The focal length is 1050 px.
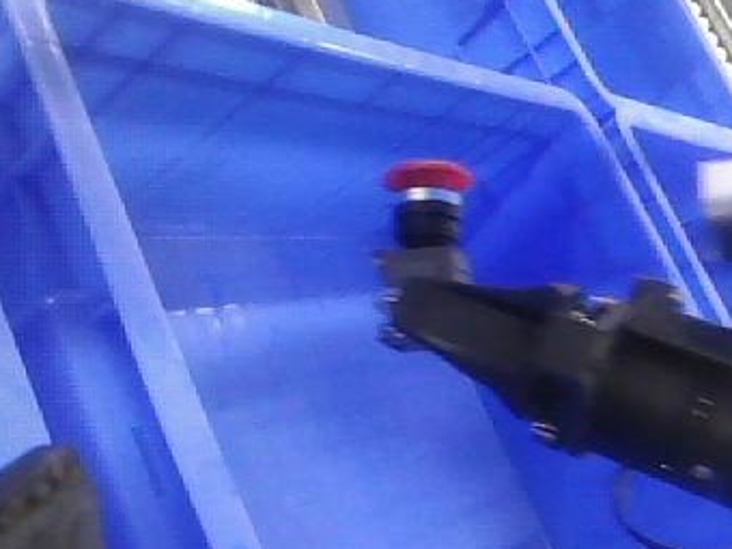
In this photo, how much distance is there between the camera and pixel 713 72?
3.417 feet

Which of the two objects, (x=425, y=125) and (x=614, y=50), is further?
(x=614, y=50)

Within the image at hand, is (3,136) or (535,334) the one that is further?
(535,334)

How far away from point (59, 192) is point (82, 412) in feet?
0.196

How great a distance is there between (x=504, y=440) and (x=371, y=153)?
9.21 inches

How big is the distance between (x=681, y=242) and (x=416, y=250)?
281 mm

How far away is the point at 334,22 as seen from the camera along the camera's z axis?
795mm

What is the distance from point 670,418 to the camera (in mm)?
380

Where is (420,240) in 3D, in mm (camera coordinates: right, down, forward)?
(24, -15, 452)

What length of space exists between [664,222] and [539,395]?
1.012 ft

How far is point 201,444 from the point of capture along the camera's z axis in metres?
0.276

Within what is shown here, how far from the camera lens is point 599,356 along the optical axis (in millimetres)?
389

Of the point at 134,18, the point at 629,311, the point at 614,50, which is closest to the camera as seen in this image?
the point at 134,18

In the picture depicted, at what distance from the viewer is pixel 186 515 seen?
27.2 centimetres

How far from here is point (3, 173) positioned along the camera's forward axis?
12.37 inches

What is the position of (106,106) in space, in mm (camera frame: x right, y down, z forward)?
(-98, -64, 409)

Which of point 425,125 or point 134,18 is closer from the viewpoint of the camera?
point 134,18

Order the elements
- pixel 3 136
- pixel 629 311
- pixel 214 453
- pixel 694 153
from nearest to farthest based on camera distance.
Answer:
pixel 214 453, pixel 3 136, pixel 629 311, pixel 694 153

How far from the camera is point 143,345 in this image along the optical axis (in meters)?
0.279

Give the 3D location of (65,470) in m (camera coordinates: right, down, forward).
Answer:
(-0.028, 0.018, 0.101)

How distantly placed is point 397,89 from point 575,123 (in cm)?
18.9

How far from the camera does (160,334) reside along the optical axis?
28.4 centimetres

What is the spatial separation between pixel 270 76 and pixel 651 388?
199mm
